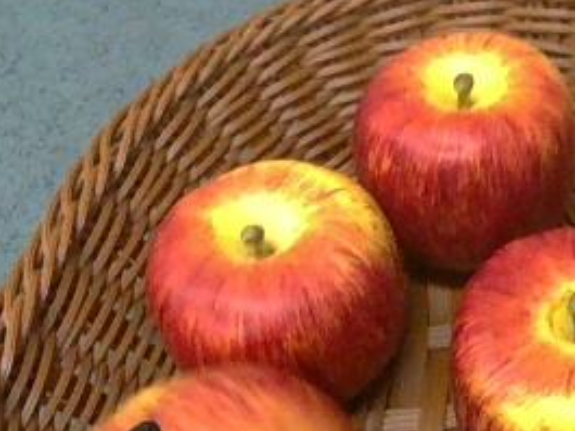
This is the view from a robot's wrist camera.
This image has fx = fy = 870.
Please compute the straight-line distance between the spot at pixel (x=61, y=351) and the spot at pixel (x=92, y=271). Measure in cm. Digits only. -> 2.7
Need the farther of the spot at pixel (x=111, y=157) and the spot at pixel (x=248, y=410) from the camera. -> spot at pixel (x=111, y=157)
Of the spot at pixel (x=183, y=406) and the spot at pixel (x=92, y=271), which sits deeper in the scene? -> spot at pixel (x=92, y=271)
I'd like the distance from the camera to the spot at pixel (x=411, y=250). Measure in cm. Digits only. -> 27.2
